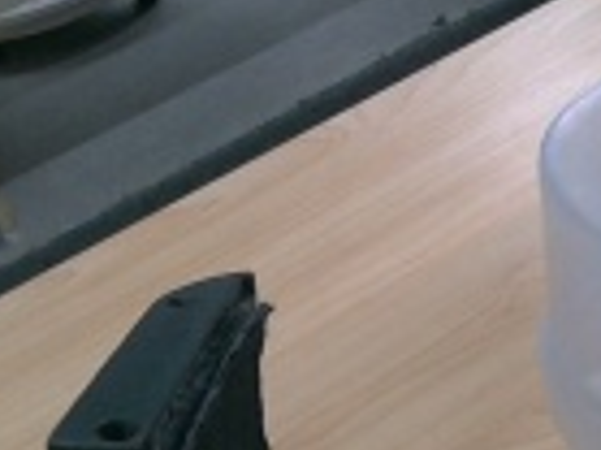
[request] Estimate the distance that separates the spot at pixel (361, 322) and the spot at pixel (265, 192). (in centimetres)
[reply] 11.7 cm
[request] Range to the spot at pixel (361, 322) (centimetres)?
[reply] 43.2 cm
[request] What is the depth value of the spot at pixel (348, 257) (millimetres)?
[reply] 466 mm
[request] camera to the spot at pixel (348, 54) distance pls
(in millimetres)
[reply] 1698 mm
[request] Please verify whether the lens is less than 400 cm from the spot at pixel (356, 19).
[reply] Yes
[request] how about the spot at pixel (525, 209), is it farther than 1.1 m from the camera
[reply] No
